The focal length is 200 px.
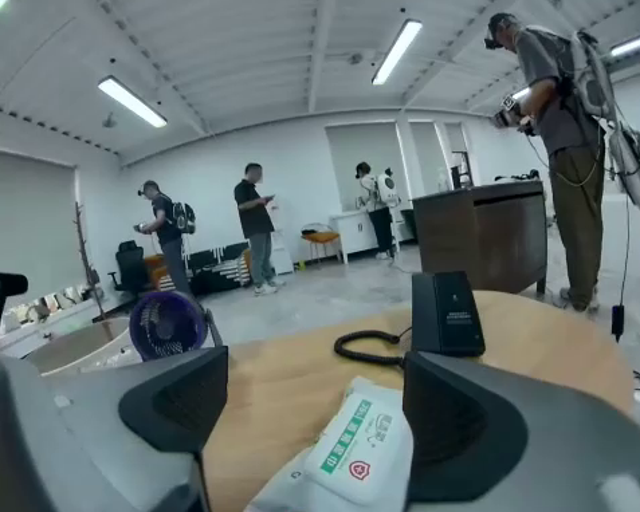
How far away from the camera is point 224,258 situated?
3.286 metres

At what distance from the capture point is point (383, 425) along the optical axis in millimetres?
151

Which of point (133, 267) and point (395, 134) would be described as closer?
point (133, 267)

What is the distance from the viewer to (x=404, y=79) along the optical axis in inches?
102.91

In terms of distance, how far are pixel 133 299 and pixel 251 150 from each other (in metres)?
3.387

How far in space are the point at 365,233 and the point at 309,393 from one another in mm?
2987

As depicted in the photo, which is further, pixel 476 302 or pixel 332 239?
pixel 332 239

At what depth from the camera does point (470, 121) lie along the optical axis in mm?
3564

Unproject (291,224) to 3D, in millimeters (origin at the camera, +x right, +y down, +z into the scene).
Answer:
(-480, -539, 3419)

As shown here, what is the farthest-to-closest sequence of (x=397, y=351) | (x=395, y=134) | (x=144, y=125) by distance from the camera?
(x=395, y=134) > (x=144, y=125) > (x=397, y=351)

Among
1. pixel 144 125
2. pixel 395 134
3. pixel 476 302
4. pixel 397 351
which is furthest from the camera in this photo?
pixel 395 134

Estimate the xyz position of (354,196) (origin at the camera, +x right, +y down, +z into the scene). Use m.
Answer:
(0.633, -1.078, 3.568)

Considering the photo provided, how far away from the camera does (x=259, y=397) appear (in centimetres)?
28.0

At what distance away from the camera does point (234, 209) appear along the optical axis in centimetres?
326.7

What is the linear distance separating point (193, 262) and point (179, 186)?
137.7 centimetres

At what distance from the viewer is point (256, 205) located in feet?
7.166

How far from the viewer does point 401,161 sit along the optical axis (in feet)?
11.992

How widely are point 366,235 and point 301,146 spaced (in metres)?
1.921

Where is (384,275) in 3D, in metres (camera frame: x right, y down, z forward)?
(0.716, 0.217, 2.207)

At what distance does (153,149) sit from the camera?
277.7 cm

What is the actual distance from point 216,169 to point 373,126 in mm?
3038

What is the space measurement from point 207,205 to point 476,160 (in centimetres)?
564.6
